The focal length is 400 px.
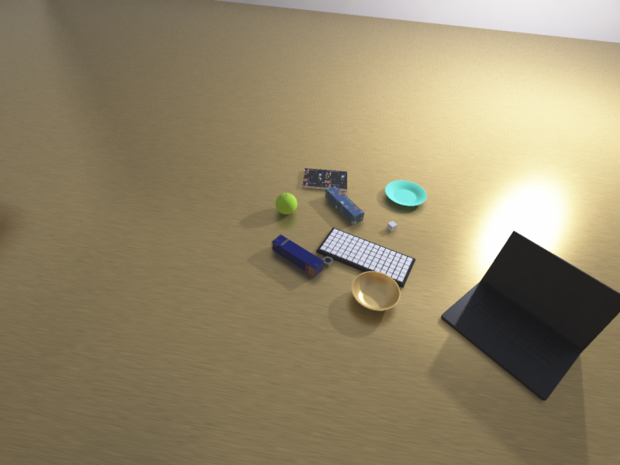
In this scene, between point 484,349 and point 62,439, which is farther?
point 484,349

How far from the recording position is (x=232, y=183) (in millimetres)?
1566

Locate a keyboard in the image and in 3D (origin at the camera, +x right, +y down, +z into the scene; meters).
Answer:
(366, 256), at (0.183, 0.077, 1.294)

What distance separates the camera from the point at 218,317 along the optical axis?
1.116 m

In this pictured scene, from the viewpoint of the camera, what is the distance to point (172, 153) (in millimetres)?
1694

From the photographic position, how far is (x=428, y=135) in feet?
6.315

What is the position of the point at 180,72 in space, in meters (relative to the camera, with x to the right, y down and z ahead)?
(-0.749, -0.929, 2.305)

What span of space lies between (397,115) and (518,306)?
121.1 cm

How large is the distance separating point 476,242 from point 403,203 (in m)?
0.298

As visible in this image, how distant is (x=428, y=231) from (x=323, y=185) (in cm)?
43.8

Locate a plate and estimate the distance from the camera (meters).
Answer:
[405, 193], 1.571 meters

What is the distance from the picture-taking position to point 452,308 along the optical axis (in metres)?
1.167

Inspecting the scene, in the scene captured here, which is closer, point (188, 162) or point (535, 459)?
point (535, 459)

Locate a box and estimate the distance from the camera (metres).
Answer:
(344, 204), 1.445 metres

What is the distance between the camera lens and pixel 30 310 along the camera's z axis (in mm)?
1100

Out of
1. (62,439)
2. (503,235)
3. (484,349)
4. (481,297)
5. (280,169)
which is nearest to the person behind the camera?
(62,439)

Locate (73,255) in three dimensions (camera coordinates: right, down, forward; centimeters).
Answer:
(-74.7, 7.2, 125.3)

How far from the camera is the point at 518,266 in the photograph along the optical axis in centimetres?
115.7

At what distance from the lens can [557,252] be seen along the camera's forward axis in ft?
4.524

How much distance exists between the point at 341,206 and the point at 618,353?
3.037ft
